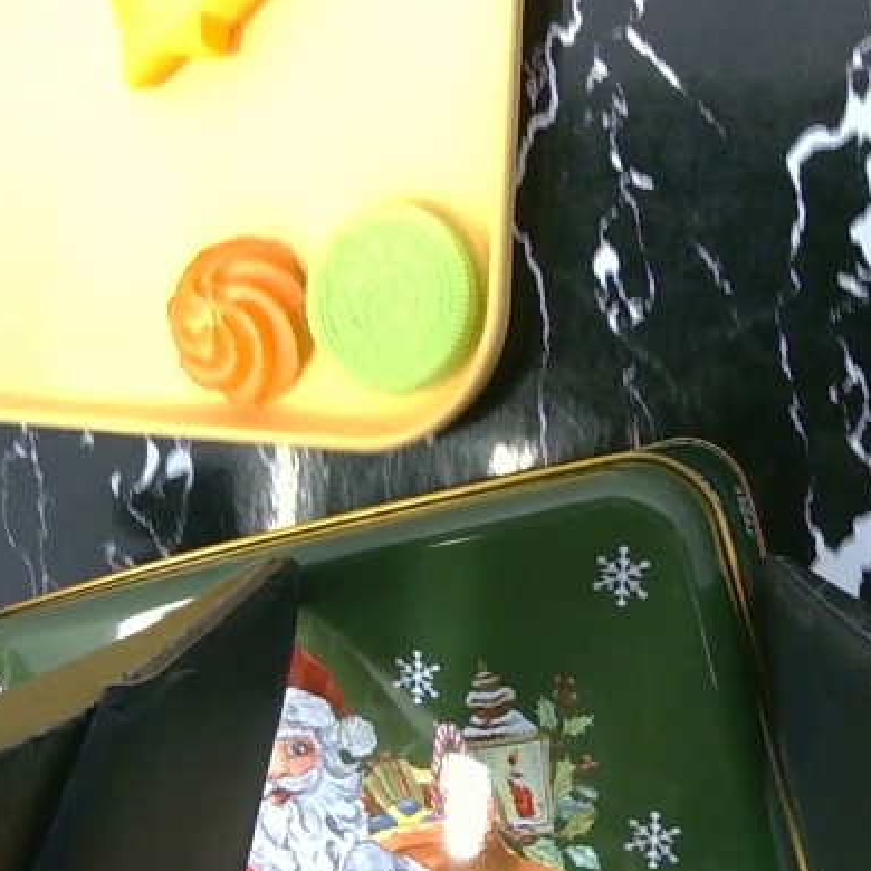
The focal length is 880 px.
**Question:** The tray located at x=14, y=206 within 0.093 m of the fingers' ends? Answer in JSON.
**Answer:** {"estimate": false}

